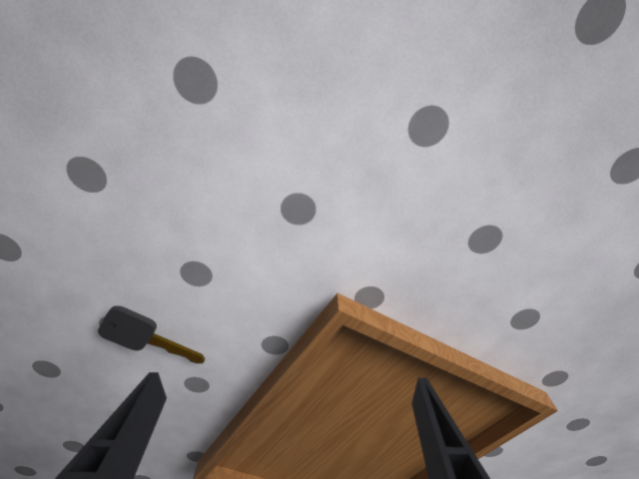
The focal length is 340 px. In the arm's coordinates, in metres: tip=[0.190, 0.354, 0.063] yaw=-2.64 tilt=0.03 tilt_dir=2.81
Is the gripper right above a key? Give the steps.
Key: at (140, 333)
Going straight down, the gripper lands at: (296, 291)
Error right in the picture ≈ -0.081 m
Error up in the picture ≈ -0.027 m
Picture right, in the arm's axes = (cos(yaw), sin(yaw)) = (cos(-2.64), sin(-2.64)) = (-0.877, -0.481)
Picture up, in the arm's axes = (-sin(yaw), cos(yaw)) = (0.481, -0.877)
Move = error right * picture right + error up * picture up = -0.081 * (-0.877, -0.481) + (-0.027) * (0.481, -0.877) = (0.058, 0.063) m
Goal = tip + move = (0.190, 0.354) + (0.058, 0.063) = (0.248, 0.417) m
Distance to move = sqrt(0.058^2 + 0.063^2) = 0.086 m
Lined up (within 0.02 m)? 0.086 >= 0.02, so no
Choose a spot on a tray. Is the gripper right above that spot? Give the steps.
Tray: at (365, 404)
Going straight down, the gripper lands at: (296, 291)
Error right in the picture ≈ 0.042 m
Error up in the picture ≈ -0.088 m
Picture right, in the arm's axes = (cos(yaw), sin(yaw)) = (cos(-2.64), sin(-2.64)) = (-0.877, -0.481)
Picture up, in the arm's axes = (-sin(yaw), cos(yaw)) = (0.481, -0.877)
Move = error right * picture right + error up * picture up = 0.042 * (-0.877, -0.481) + (-0.088) * (0.481, -0.877) = (-0.079, 0.057) m
Goal = tip + move = (0.190, 0.354) + (-0.079, 0.057) = (0.111, 0.411) m
Distance to move = sqrt((-0.079)^2 + 0.057^2) = 0.097 m
Lined up (within 0.02 m)? 0.097 >= 0.02, so no
